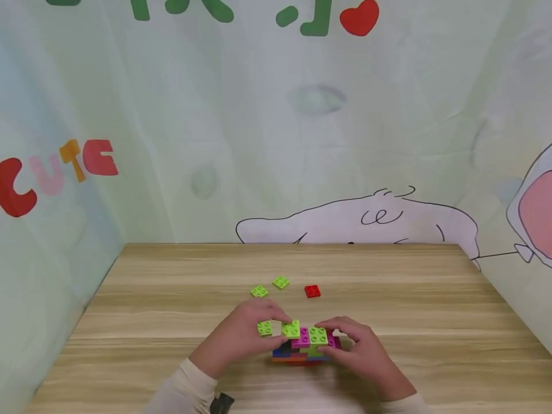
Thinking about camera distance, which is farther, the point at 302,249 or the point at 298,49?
the point at 302,249

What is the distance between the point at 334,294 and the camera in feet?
2.252

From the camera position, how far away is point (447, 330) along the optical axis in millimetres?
621

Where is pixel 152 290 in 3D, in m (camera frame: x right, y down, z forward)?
(-0.291, 0.219, 0.657)

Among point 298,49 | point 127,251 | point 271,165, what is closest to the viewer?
point 298,49

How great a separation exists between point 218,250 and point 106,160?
1.215 ft

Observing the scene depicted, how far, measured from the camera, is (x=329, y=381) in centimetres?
53.1

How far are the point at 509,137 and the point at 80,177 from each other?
929mm

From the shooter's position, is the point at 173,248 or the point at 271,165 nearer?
the point at 271,165

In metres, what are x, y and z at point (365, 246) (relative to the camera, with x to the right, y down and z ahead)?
(0.265, 0.128, 0.839)

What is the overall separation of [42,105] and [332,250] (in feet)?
2.419

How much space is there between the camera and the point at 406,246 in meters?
0.843

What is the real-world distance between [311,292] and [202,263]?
11.51 inches

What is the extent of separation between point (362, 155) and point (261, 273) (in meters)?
0.408

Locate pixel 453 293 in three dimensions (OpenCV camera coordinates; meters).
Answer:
(0.441, 0.238, 0.711)

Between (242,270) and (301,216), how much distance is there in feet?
0.743

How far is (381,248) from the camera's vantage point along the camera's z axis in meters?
0.835

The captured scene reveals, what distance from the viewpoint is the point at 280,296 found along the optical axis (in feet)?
2.216

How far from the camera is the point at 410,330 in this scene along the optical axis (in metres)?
0.611

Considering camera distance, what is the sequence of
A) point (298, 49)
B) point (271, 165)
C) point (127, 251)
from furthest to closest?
point (127, 251) > point (271, 165) > point (298, 49)

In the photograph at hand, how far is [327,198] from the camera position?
0.744 metres

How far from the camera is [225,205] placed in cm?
74.3
